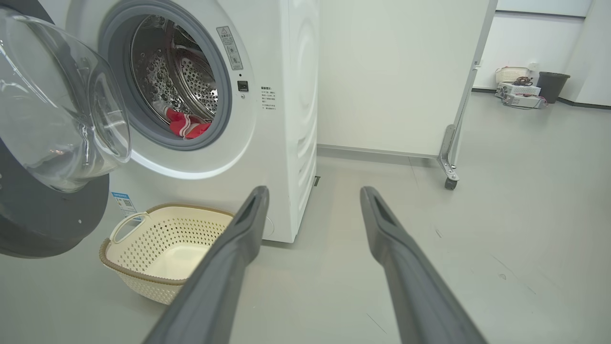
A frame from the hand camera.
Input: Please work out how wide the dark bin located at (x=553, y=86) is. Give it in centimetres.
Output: Approximately 23.1cm.
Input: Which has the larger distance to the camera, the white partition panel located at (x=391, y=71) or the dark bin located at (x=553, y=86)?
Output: The dark bin.
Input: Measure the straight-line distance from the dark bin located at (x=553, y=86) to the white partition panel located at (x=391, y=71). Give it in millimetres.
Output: Approximately 2462mm.
